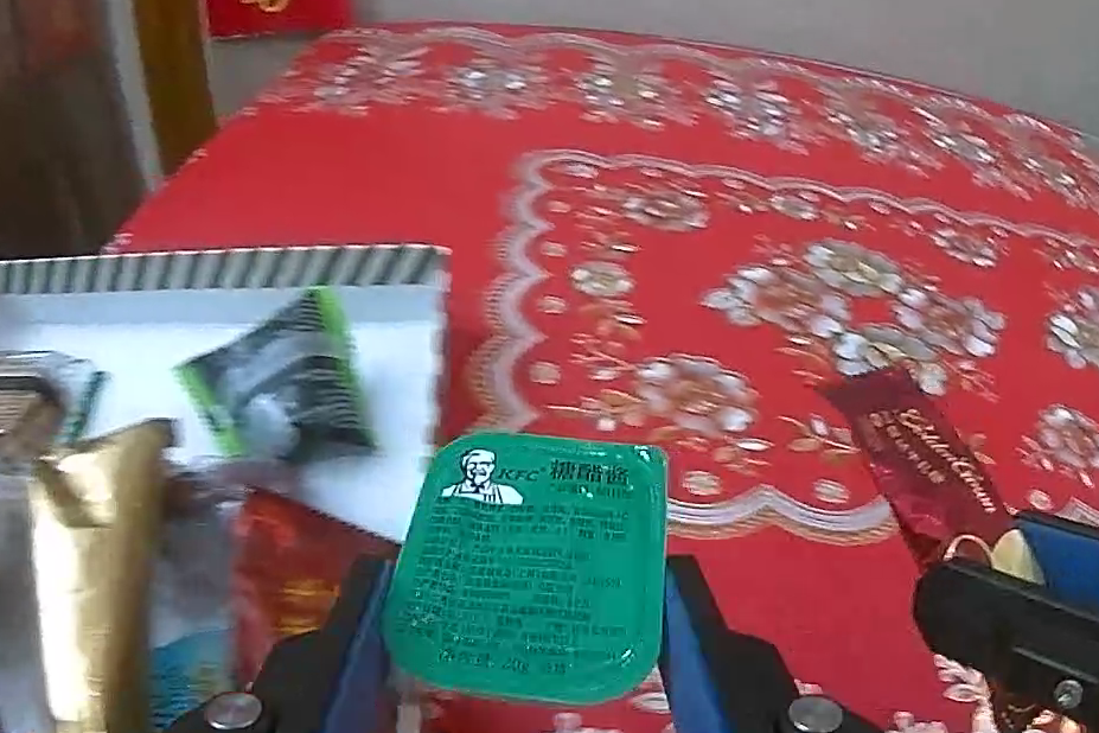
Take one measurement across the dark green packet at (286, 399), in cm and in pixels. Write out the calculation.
Physical size ≈ 5.3 cm
Edges: (218, 439), (353, 361)
Apparent size = √((353 − 218)² + (439 − 361)²) = 156 px
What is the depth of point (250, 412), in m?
0.22
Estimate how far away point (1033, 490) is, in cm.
24.5
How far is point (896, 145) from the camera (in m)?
0.49
